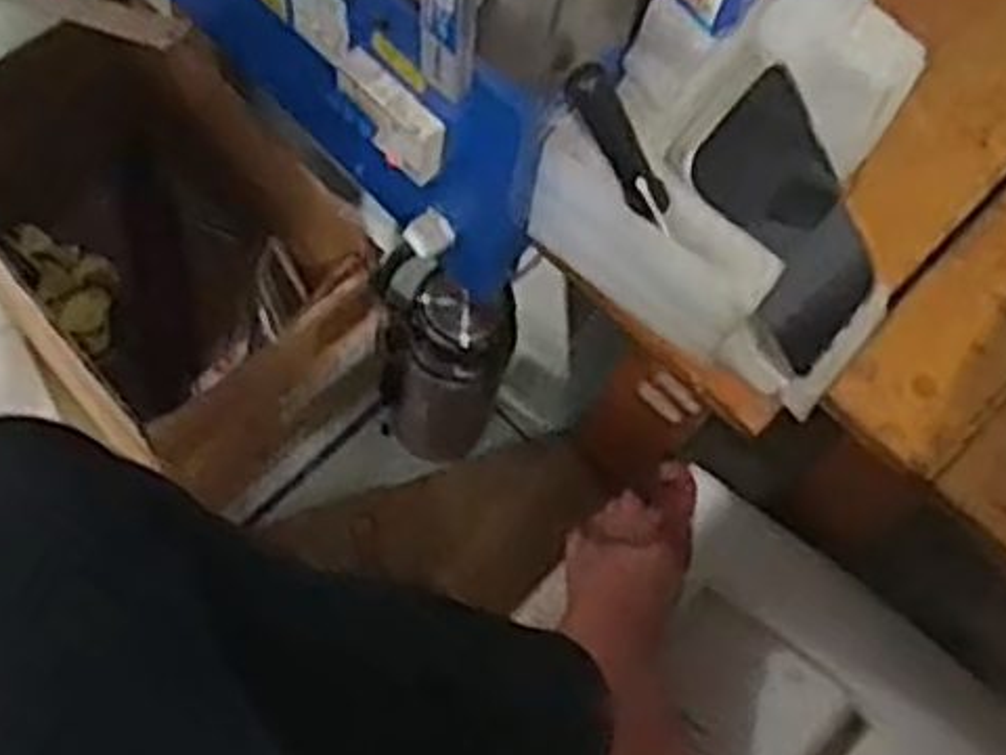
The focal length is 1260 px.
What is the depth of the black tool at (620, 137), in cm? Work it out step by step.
Opposite edges: (579, 65), (661, 227)
Physical size parallel to the image plane ≈ 7.9 cm
Size in the image = √((661 - 579)² + (227 - 65)²) = 182 px
Depth = focal length × physical size / size in the image = 1260 × 7.9 / 182 = 54.7 cm
